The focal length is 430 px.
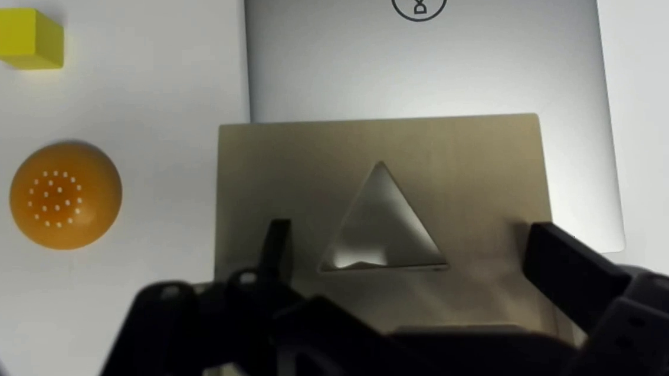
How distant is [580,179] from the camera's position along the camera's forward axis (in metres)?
0.273

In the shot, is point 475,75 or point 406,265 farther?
point 475,75

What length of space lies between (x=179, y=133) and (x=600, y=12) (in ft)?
0.953

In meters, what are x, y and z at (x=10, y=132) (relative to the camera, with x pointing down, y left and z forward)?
(-0.037, 0.214, 0.283)

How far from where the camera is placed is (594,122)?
0.274 meters

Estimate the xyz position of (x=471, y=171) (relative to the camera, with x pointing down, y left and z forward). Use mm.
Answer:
(-6, -52, 165)

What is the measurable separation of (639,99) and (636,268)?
214 mm

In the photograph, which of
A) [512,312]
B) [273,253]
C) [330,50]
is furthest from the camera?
[330,50]

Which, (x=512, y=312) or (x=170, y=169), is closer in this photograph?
(x=512, y=312)

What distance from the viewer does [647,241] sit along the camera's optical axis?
0.285 m

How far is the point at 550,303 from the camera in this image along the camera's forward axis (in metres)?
0.158

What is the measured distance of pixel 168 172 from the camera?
0.283 m

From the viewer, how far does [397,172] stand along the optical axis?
16.5 centimetres

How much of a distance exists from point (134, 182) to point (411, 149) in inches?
7.83

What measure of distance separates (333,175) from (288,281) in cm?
4.3

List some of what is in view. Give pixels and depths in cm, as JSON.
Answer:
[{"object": "orange dome", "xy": [66, 195], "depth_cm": 26.3}]

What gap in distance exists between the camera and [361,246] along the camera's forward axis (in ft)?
0.527

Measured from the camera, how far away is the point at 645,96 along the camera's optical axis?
288mm
